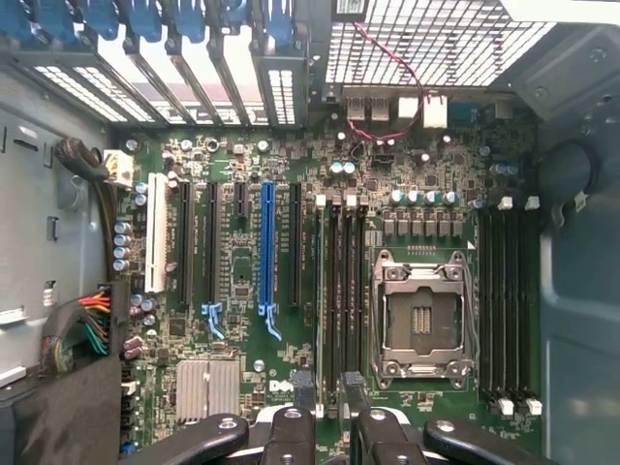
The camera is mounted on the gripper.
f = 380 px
between the spot at (15, 337) and the spot at (525, 393) which is further from camera
=> spot at (525, 393)
Quick check: how far is the spot at (525, 393) from the spot at (133, 199)? (Unit: centimetres) Digits only.
=> 32.8
What's the distance from my viewpoint to the spot at (607, 229)? (Unit: centimetres) Digits only.
=> 23.2
Would the spot at (411, 48) be more than 8.8 cm from the camera in this shot? Write 1 for yes and 0 for no.
=> 1
Compared with the spot at (133, 199), is the spot at (23, 327) closer to the camera? Write 1 for yes and 0 for no.
=> 1
Determine whether the spot at (257, 215) is located at a distance greater than 60 cm from the camera. Write 1 for yes and 0 for no.
=> 0
Based on this photo, what's the distance between the spot at (411, 48) and the spot at (23, 327)? (Unit: centimetres) Digits only.
=> 26.4
